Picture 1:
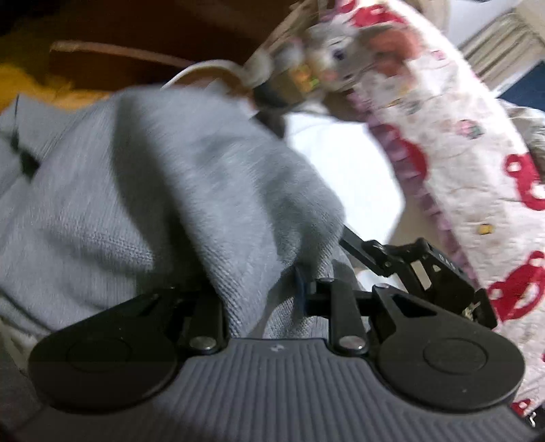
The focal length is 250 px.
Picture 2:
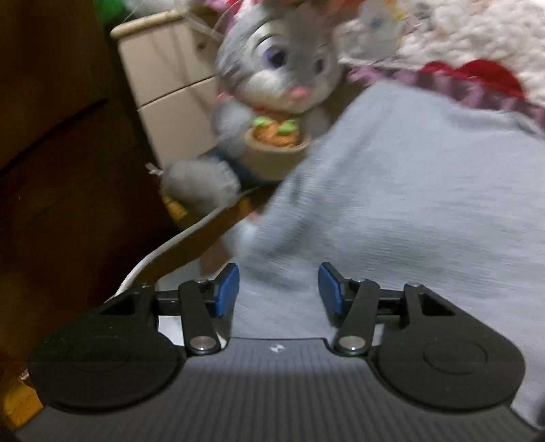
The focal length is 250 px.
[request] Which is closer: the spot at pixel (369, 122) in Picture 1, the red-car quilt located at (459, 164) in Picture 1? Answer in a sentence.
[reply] The red-car quilt located at (459, 164) in Picture 1 is closest.
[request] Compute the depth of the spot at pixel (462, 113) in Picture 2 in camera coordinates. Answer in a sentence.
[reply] The camera is 20.8 cm from the spot at pixel (462, 113) in Picture 2.
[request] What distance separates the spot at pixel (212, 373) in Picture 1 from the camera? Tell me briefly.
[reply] About 5.1 cm.
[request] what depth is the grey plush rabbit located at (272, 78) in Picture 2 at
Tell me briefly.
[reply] Around 32.9 cm.
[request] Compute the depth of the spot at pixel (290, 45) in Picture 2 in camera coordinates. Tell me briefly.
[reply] Estimated at 30.9 cm.
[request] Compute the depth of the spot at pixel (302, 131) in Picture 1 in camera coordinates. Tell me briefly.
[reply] 37.2 cm from the camera.
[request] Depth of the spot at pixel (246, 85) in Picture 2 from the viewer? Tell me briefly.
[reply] Around 35.1 cm.
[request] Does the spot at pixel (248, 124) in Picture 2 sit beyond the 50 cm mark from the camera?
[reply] no
